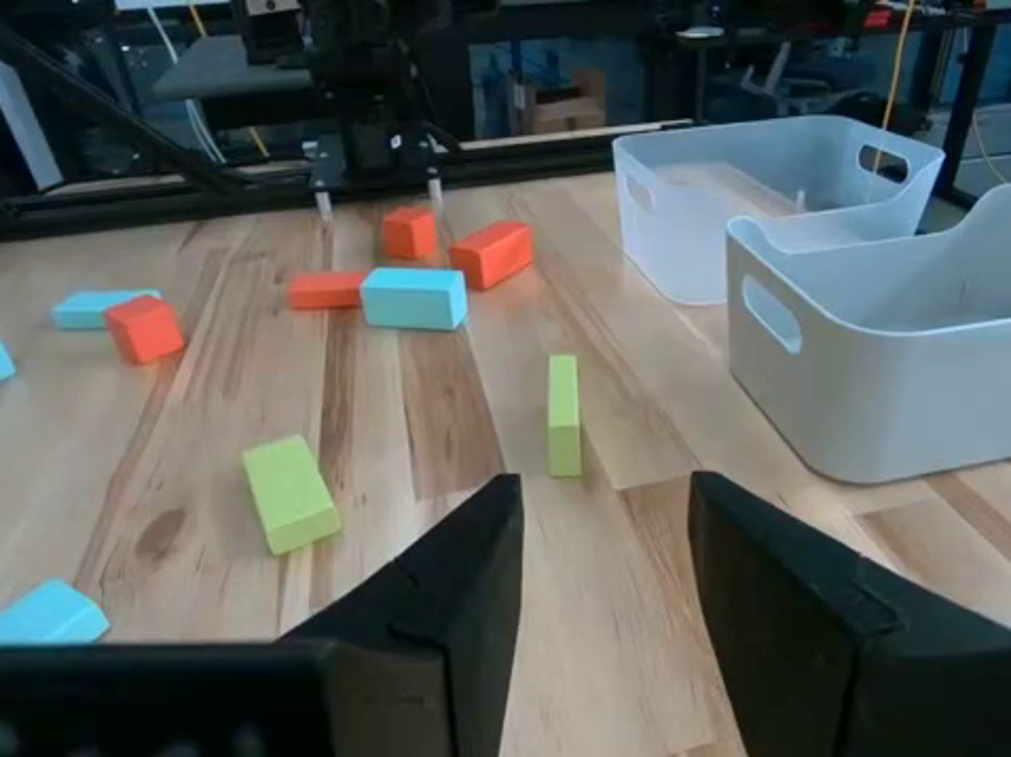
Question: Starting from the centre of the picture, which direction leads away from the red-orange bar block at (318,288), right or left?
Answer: right

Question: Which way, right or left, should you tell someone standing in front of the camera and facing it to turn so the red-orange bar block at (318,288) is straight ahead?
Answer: right

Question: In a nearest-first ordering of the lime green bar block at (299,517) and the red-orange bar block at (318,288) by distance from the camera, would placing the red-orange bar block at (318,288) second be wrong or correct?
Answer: correct

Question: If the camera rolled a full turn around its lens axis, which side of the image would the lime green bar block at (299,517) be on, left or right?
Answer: left

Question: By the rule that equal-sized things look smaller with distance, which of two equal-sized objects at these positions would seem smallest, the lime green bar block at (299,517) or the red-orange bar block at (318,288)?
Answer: the red-orange bar block

